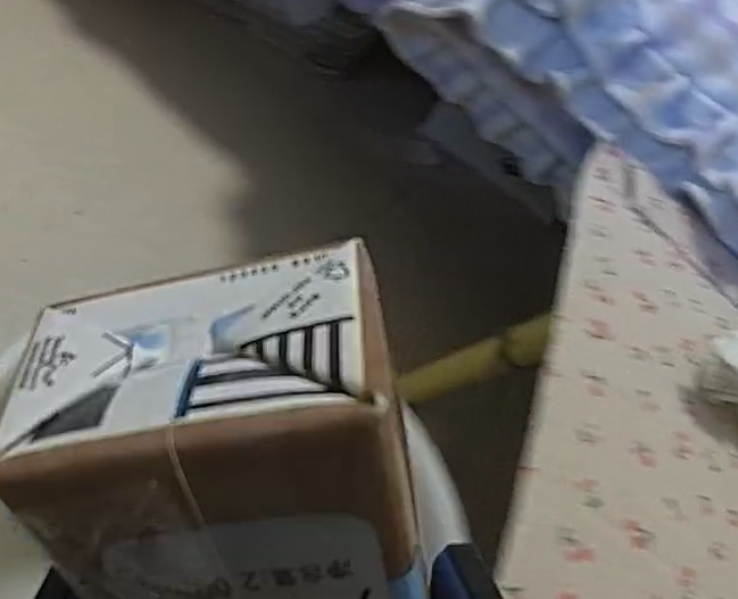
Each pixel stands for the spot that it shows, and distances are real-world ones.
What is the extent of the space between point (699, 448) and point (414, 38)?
40.7 cm

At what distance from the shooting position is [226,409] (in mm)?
68

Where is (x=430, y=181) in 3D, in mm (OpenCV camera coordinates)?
(83, -158, 923)

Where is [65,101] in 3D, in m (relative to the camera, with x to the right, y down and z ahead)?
(-0.321, -0.224, 0.690)

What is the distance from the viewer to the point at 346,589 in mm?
81

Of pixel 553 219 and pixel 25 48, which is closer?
pixel 25 48

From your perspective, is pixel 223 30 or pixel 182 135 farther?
pixel 223 30

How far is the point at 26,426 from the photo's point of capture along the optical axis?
71 millimetres

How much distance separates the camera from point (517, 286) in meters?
0.893

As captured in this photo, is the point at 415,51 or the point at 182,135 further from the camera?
the point at 182,135

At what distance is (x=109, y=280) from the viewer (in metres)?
0.593

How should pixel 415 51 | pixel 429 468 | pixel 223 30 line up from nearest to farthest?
pixel 429 468
pixel 415 51
pixel 223 30

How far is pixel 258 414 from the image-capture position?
0.220 ft

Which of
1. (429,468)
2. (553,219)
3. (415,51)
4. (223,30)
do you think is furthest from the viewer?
(553,219)

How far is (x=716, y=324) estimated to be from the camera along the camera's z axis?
445mm

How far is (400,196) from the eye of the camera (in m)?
0.874

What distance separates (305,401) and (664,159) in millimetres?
492

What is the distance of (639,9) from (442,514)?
406 millimetres

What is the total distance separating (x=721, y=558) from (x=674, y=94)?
32.6 centimetres

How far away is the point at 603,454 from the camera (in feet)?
0.997

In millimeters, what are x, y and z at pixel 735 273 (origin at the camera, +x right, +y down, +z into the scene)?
(284, -27, 489)

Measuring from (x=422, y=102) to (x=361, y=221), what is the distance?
0.325 metres

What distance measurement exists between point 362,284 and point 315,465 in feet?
0.082
